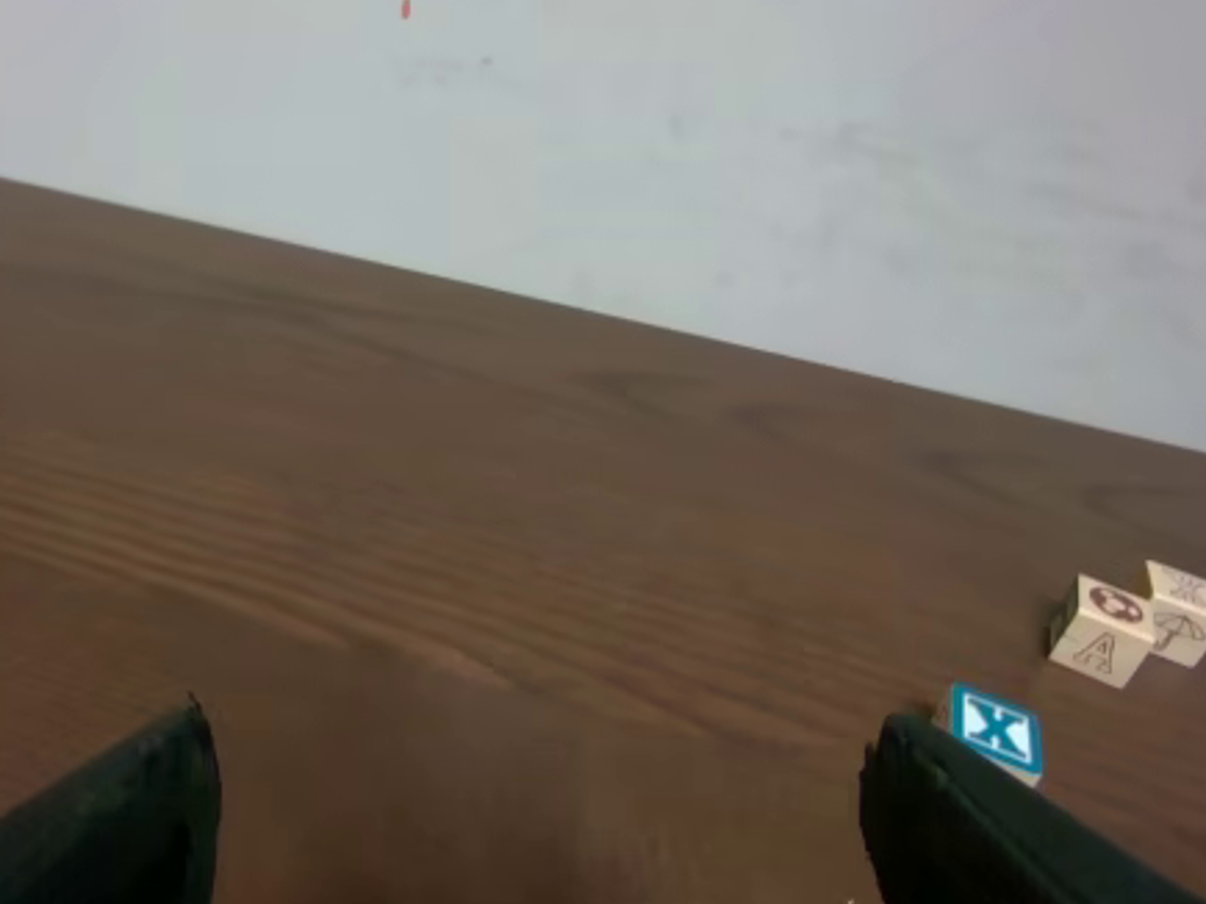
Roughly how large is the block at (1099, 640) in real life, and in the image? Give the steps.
True size ≈ 3.6 cm
Edges: (1086, 672), (1120, 593)
Apparent size = √((1120 − 1086)² + (672 − 593)²) = 86 px
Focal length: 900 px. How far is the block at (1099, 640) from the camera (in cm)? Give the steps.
Depth = focal length × true size ÷ apparent size = 900 × 3.6 ÷ 86 = 37.7 cm
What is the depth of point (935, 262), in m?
0.56
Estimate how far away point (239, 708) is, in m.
0.30
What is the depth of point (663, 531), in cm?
41.9
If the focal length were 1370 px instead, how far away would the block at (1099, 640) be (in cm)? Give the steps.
Depth = focal length × true size ÷ apparent size = 1370 × 3.6 ÷ 86 = 57.3 cm
